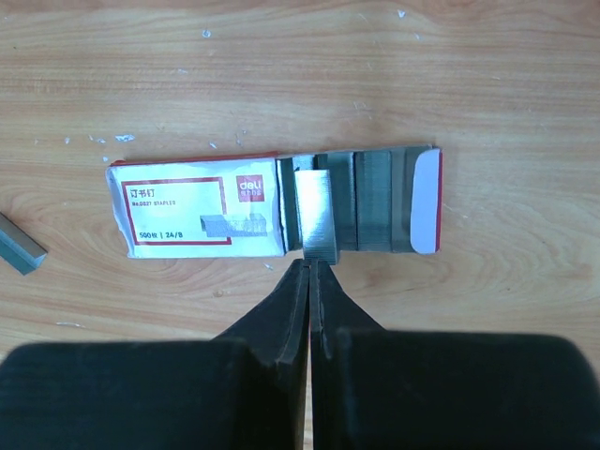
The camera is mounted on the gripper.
The camera is separated from point (464,380) by three centimetres.
The camera is separated from point (22,270) by nineteen centimetres.
The z-distance from the camera to point (45,221) is nineteen centimetres.
The 3D distance between point (71,51) and point (464,380) comes to eighteen centimetres.
In this image, the depth of point (71,51) is roughly sixteen centimetres.
From point (22,270) to point (164,241) it is eight centimetres.
Going straight from point (45,221) to point (257,283) covers ten centimetres.
Looking through the camera, point (257,283) is about seventeen centimetres away.
